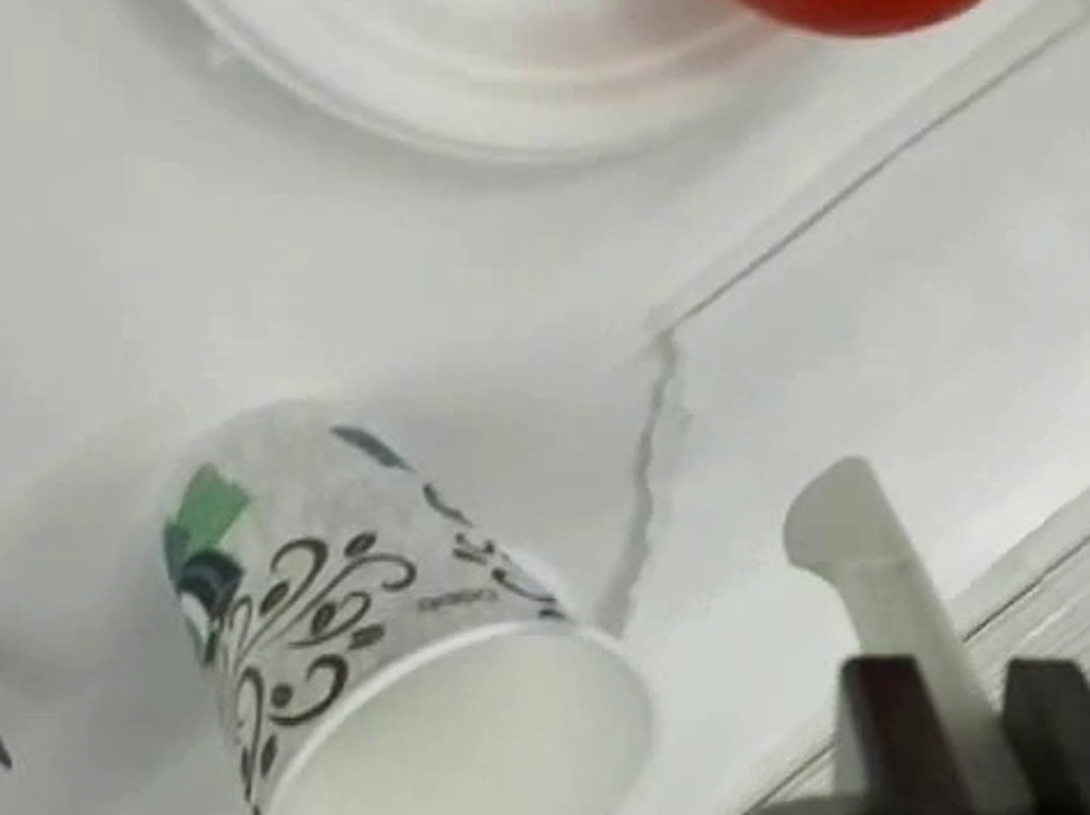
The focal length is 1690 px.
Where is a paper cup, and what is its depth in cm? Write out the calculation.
Pixel: (438, 724)
Opposite edges: (228, 748), (517, 564)
Size in pixels = √((517 − 228)² + (748 − 564)²) = 343 px
Actual size ≈ 7.0 cm
Depth = focal length × actual size / size in pixels = 1690 × 7.0 / 343 = 34.5 cm
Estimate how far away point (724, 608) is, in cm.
53.5
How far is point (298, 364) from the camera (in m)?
0.402
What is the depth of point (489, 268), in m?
0.413
